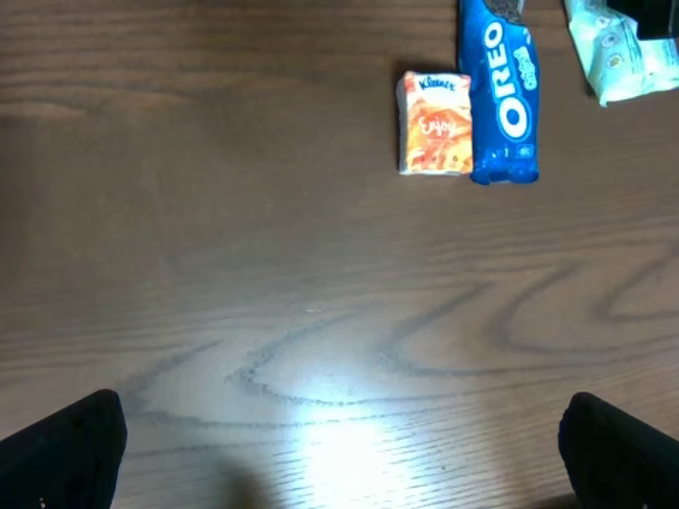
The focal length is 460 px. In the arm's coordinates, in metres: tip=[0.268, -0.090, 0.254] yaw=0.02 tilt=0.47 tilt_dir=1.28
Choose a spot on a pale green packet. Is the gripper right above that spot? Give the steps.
Pale green packet: pixel (630, 65)
Spot straight below the gripper: (286, 294)
Error right in the image: about 0.275 m
Error up in the image: about 0.186 m
Image right, in the arm's axes = (cos(yaw), sin(yaw)) = (cos(0.02), sin(0.02)) = (1.000, 0.020)
Image up, in the arm's axes = (-sin(yaw), cos(yaw)) = (-0.020, 1.000)
Move = error right * image right + error up * image up = 0.275 * (1.000, 0.020) + 0.186 * (-0.020, 1.000) = (0.271, 0.192) m
New position = tip + move = (0.268, -0.090) + (0.271, 0.192) = (0.539, 0.102) m
Distance to move = sqrt(0.271^2 + 0.192^2) = 0.332 m
Lined up (within 0.02 m)? 0.332 >= 0.02, so no
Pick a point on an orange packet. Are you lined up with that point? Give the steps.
Orange packet: pixel (432, 94)
Spot straight below the gripper: (286, 294)
Error right in the image: about 0.104 m
Error up in the image: about 0.149 m
Image right, in the arm's axes = (cos(yaw), sin(yaw)) = (cos(0.02), sin(0.02)) = (1.000, 0.020)
Image up, in the arm's axes = (-sin(yaw), cos(yaw)) = (-0.020, 1.000)
Move = error right * image right + error up * image up = 0.104 * (1.000, 0.020) + 0.149 * (-0.020, 1.000) = (0.101, 0.151) m
New position = tip + move = (0.268, -0.090) + (0.101, 0.151) = (0.369, 0.061) m
Distance to move = sqrt(0.101^2 + 0.151^2) = 0.182 m
Lined up (within 0.02 m)? 0.182 >= 0.02, so no
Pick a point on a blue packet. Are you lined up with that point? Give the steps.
Blue packet: pixel (498, 55)
Spot straight below the gripper: (286, 294)
Error right in the image: about 0.154 m
Error up in the image: about 0.179 m
Image right, in the arm's axes = (cos(yaw), sin(yaw)) = (cos(0.02), sin(0.02)) = (1.000, 0.020)
Image up, in the arm's axes = (-sin(yaw), cos(yaw)) = (-0.020, 1.000)
Move = error right * image right + error up * image up = 0.154 * (1.000, 0.020) + 0.179 * (-0.020, 1.000) = (0.150, 0.182) m
New position = tip + move = (0.268, -0.090) + (0.150, 0.182) = (0.418, 0.092) m
Distance to move = sqrt(0.150^2 + 0.182^2) = 0.236 m
Lined up (within 0.02 m)? 0.236 >= 0.02, so no
